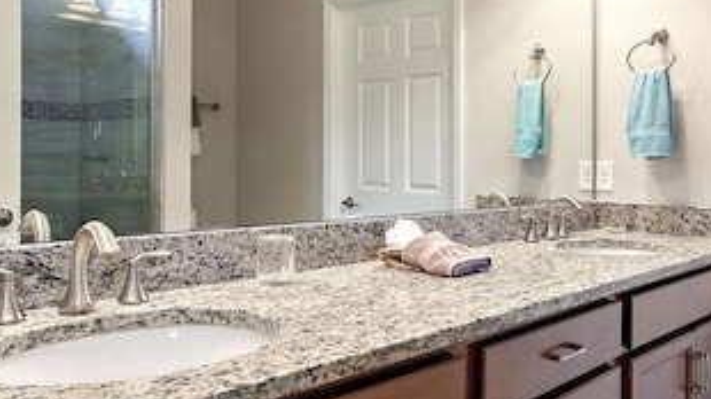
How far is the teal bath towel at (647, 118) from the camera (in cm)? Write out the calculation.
Edge pixels: (650, 67), (649, 159)
Physical size ≈ 30.5 cm
Size in pixels = √((650 - 649)² + (159 - 67)²) = 92 px
Focal length ≈ 680 px
Depth = focal length × physical size / size in pixels = 680 × 30.5 / 92 = 225.4 cm
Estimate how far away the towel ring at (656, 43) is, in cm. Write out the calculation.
Edge pixels: (624, 61), (676, 54)
Physical size ≈ 17.8 cm
Size in pixels = √((676 - 624)² + (61 - 54)²) = 52 px
Depth = focal length × physical size / size in pixels = 680 × 17.8 / 52 = 232.8 cm
